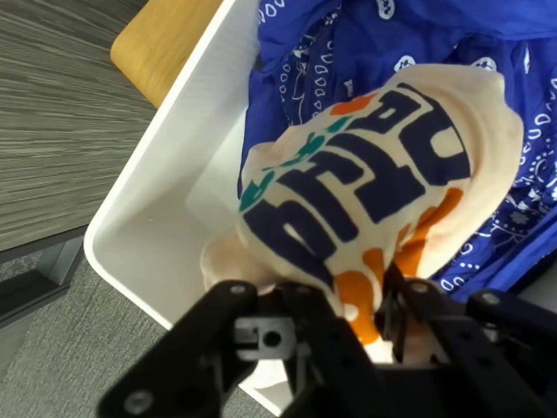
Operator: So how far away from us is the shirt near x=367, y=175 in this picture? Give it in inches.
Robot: 5.7 inches
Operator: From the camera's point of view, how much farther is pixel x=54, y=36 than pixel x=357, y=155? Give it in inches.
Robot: 11.8 inches
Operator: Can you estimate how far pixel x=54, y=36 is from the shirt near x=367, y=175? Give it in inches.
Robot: 17.2 inches
